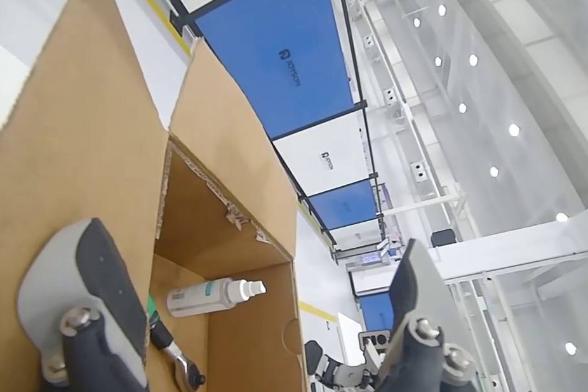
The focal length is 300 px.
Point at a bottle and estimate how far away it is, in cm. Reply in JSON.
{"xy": [206, 298], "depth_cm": 38.3}
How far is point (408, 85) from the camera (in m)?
8.984
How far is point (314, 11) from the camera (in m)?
2.141
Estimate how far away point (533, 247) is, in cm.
614.4
